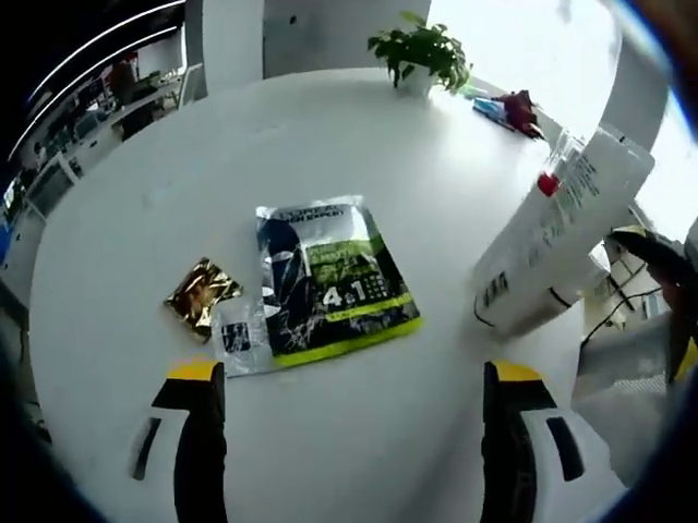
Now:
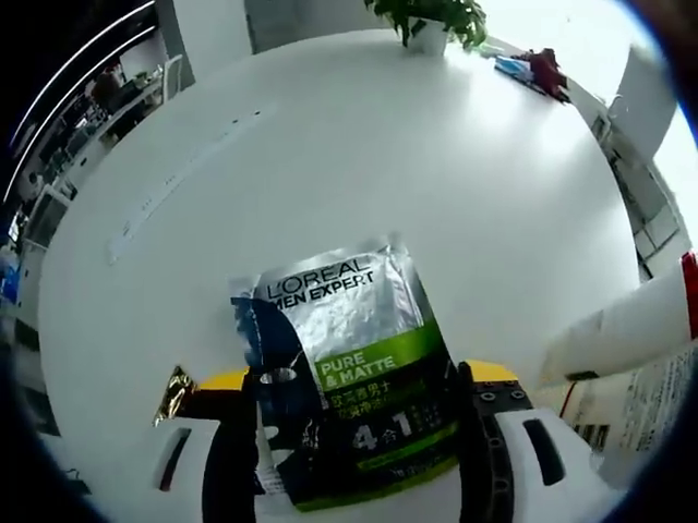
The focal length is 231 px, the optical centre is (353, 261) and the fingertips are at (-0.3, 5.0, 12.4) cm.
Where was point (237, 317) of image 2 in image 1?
[259, 226]
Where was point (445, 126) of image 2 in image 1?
[422, 153]
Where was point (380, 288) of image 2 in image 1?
[348, 217]
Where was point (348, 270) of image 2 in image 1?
[330, 209]
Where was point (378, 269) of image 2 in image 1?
[348, 210]
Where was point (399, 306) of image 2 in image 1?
[359, 227]
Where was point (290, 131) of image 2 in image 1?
[298, 142]
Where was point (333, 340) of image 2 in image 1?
[318, 239]
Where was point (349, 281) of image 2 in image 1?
[330, 213]
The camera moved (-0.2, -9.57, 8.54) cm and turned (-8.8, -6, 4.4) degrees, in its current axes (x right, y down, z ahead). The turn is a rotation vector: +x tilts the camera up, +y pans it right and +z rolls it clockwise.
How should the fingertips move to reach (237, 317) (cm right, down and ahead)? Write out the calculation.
In image 1: (259, 226)
Lens distortion: significant, but it mostly cancels in the depth
Without the rotation = (259, 226) rotated by (8.8, 6, -4.4) degrees = (280, 197)
Parallax in y = 197 − 317 = -120 px
Pixels from centre = 197 − 261 = -64 px
Depth = (focal length × move down − pixels from centre × move ahead) ÷ parallax = (231 × (-9.57) − (-64) × 8.54) ÷ (-120) = (-2210.67 − (-546.56)) ÷ (-120) = -1664.11 ÷ (-120) = 13.9 cm
Right of the camera ≈ -7.9 cm
Down from the camera ≈ 3.8 cm
From the fingertips = (right, down, depth) − fingertips = (-7.9, 3.8, 13.9) − (-0.3, 5.0, 12.4) = (-7.6, -1.2, 1.5) cm
If I closed now, would that point be between the fingertips? no
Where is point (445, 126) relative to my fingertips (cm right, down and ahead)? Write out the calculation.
In image 1: (422, 153)
Lens distortion: too large to triangulate
Depth by eye ≈ 22.5 cm
Right of the camera ≈ 10.9 cm
Down from the camera ≈ -15.9 cm
From the fingertips = (right, down, depth) − fingertips = (10.9, -15.9, 22.5) − (-0.3, 5.0, 12.4) = (11.2, -20.9, 10.1) cm
If I closed now, would that point be between the fingertips? no
